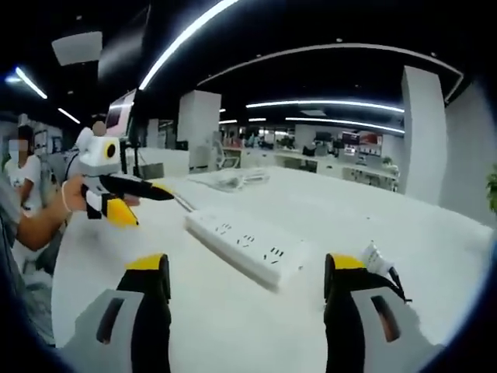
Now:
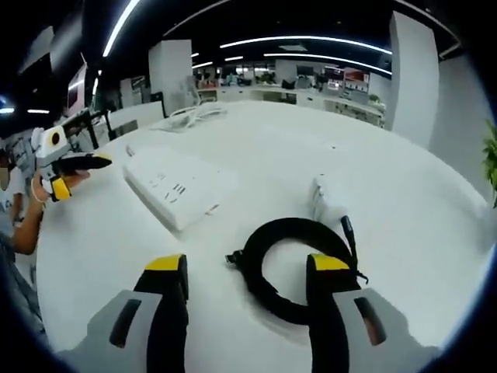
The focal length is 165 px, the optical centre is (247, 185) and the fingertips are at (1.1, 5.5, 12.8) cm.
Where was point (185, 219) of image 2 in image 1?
[282, 278]
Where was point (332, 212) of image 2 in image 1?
[386, 266]
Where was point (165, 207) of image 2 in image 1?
[266, 267]
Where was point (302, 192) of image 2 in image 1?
[357, 255]
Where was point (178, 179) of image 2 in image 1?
[270, 243]
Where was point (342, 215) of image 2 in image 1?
[390, 267]
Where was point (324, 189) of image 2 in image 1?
[380, 251]
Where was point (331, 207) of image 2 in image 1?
[386, 263]
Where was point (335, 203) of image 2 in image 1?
[388, 260]
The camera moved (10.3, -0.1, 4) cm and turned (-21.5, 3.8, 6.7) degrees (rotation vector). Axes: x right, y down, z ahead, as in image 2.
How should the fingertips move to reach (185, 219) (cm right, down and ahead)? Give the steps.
In image 1: (282, 278)
Lens distortion: too large to triangulate
Depth ≈ 15.9 cm
Right of the camera ≈ -6.4 cm
Down from the camera ≈ 3.5 cm
Offset = (right, down, depth) - fingertips = (-6.4, 3.5, 15.9) - (1.1, 5.5, 12.8) = (-7.5, -2.0, 3.1) cm
Between the fingers? no
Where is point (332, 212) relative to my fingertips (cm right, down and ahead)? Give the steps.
In image 1: (386, 266)
Lens distortion: too large to triangulate
Depth ≈ 13.7 cm
Right of the camera ≈ 7.9 cm
Down from the camera ≈ 2.5 cm
Offset = (right, down, depth) - fingertips = (7.9, 2.5, 13.7) - (1.1, 5.5, 12.8) = (6.8, -3.0, 0.9) cm
Between the fingers? no
